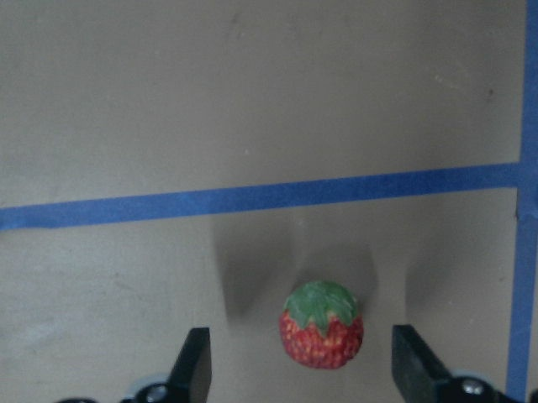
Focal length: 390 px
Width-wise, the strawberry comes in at 31mm.
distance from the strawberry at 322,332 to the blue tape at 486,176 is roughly 91mm
